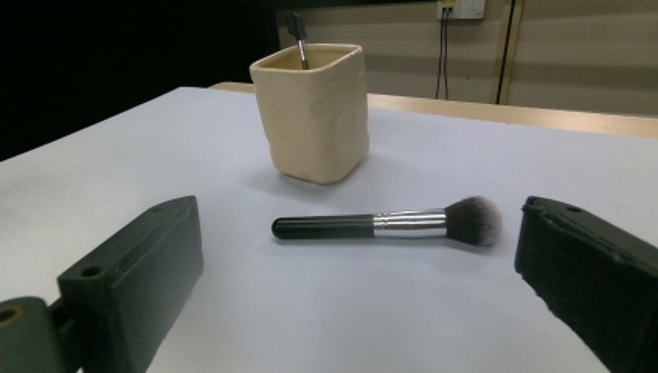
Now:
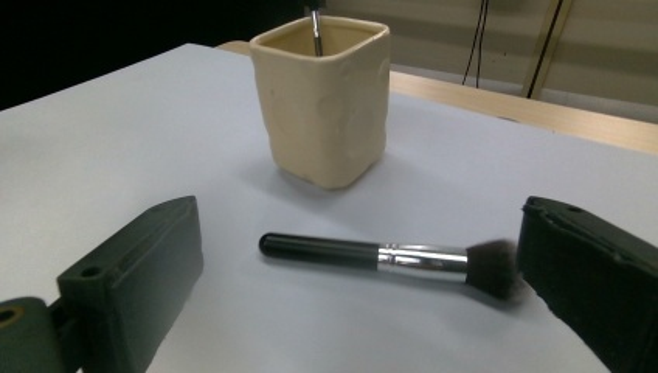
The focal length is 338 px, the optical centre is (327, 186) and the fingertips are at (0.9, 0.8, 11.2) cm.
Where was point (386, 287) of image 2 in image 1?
[383, 249]
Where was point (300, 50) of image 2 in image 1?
[292, 67]
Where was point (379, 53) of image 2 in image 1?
[355, 65]
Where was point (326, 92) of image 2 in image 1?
[317, 97]
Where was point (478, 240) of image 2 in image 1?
[454, 201]
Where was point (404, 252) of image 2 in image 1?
[394, 217]
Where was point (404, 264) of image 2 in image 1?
[395, 227]
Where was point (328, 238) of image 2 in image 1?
[330, 216]
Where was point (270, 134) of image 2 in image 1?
[270, 142]
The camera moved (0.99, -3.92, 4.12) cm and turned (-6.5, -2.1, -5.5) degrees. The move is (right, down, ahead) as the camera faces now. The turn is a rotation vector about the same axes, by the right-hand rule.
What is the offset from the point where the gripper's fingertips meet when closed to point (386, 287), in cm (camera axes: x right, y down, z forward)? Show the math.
Match in image 1: (383, 249)
Lens distortion: small
Corrected for the turn = (383, 249) rotated by (6.5, 2.1, 5.5) degrees = (390, 216)
Shift in y = 216 − 287 = -71 px
Pixels from centre = 216 − 186 = 30 px
Depth = (focal length × move down − pixels from centre × move ahead) / shift = (338 × (-3.92) − 30 × 4.12) / (-71) = (-1324.96 − 123.6) / (-71) = -1448.56 / (-71) = 20.4 cm
Right of the camera = (x − centre x) × depth / focal length = (386 − 327) × 20.4 / 338 = 3.6 cm
Down from the camera = (y − centre y) × depth / focal length = (287 − 186) × 20.4 / 338 = 6.1 cm
From the fingertips = (right, down, depth) − fingertips = (3.6, 6.1, 20.4) − (0.9, 0.8, 11.2) = (2.7, 5.3, 9.2) cm
If I closed now, would that point be between the fingertips? no
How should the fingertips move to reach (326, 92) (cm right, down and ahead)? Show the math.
Match in image 1: (317, 97)
Lens distortion: small
Corrected for the turn = (317, 97) rotated by (6.5, 2.1, 5.5) degrees = (340, 55)
Shift in y = 55 − 92 = -37 px
Pixels from centre = 55 − 186 = -131 px
Depth = (focal length × move down − pixels from centre × move ahead) / shift = (338 × (-3.92) − (-131) × 4.12) / (-37) = (-1324.96 − (-539.72)) / (-37) = -785.24 / (-37) = 21.2 cm
Right of the camera = (x − centre x) × depth / focal length = (326 − 327) × 21.2 / 338 = -0.1 cm
Down from the camera = (y − centre y) × depth / focal length = (92 − 186) × 21.2 / 338 = -5.9 cm
From the fingertips = (right, down, depth) − fingertips = (-0.1, -5.9, 21.2) − (0.9, 0.8, 11.2) = (-1.0, -6.7, 10.0) cm
If I closed now, would that point be between the fingertips? no
